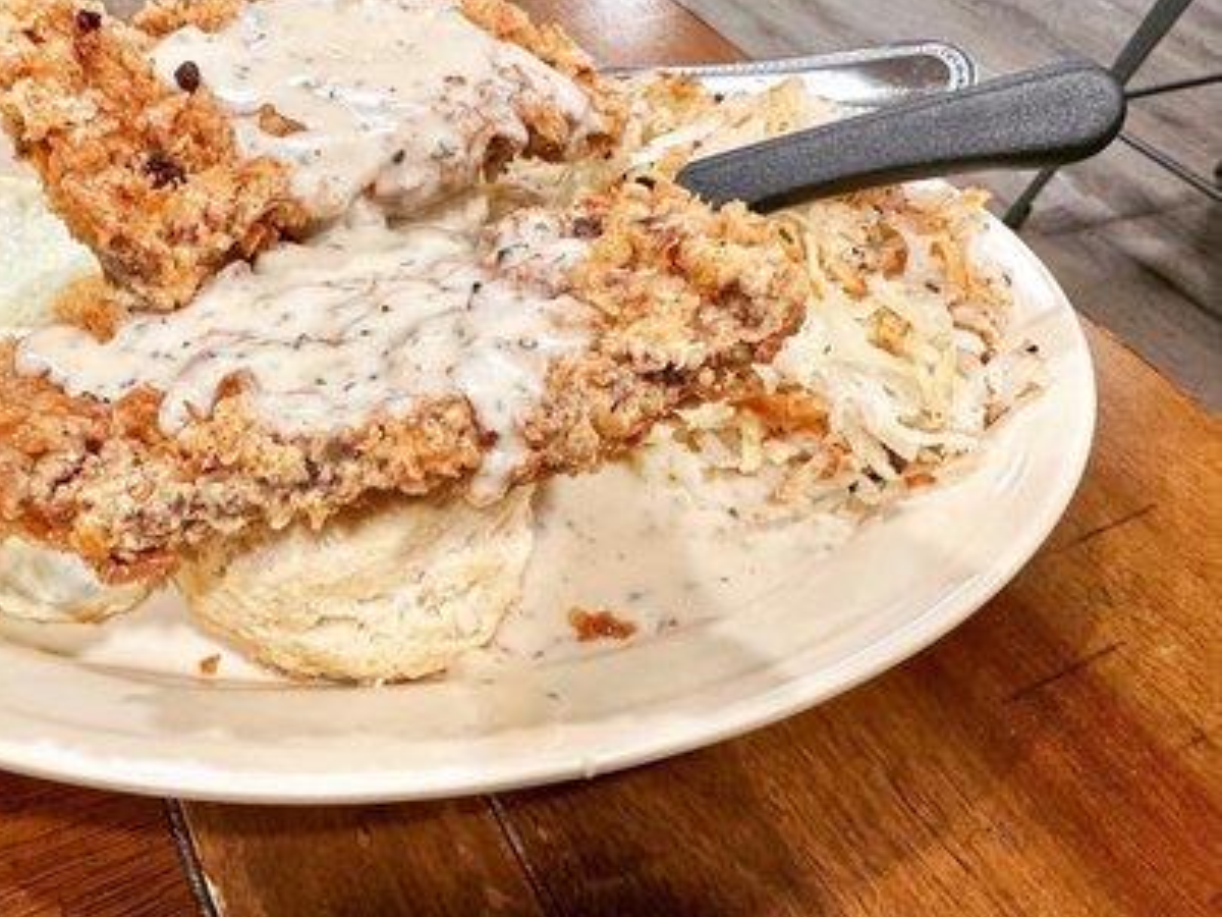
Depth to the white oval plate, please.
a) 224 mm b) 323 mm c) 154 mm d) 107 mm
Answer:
b
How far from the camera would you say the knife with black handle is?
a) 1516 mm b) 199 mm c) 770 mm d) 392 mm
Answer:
d
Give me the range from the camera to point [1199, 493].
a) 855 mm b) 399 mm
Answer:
b
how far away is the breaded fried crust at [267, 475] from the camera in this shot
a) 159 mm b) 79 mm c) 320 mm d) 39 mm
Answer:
c
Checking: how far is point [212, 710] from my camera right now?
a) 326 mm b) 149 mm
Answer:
a
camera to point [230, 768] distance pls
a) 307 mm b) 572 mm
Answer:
a
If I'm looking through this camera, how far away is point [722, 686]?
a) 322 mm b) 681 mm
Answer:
a
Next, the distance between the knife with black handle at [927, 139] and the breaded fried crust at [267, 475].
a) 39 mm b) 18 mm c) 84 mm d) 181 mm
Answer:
d
